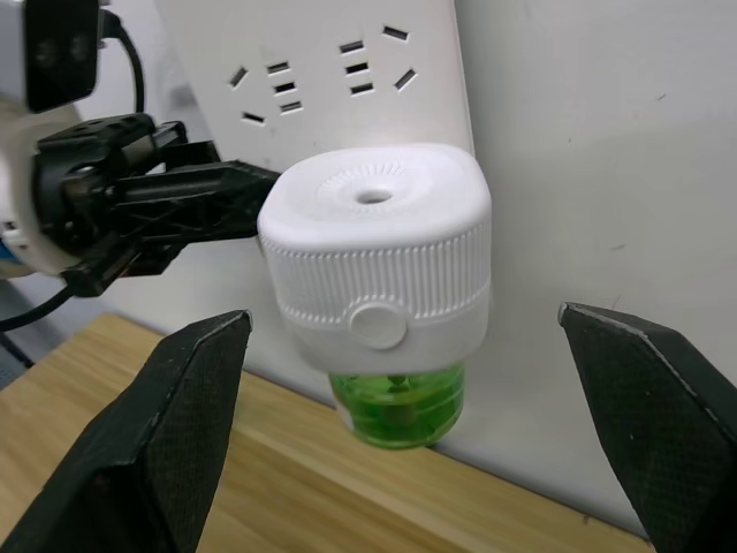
distance the still-plugged heater at pixel (375, 248) and the point at (327, 28)
(Unit: metres)

0.081 m

Could you estimate how much farther the point at (68, 393) is from the camera than the still-plugged heater at pixel (375, 248)? (Unit: metres)

0.390 m

how far between the point at (435, 151) and the point at (83, 129)
(Unit: metres)

0.139 m

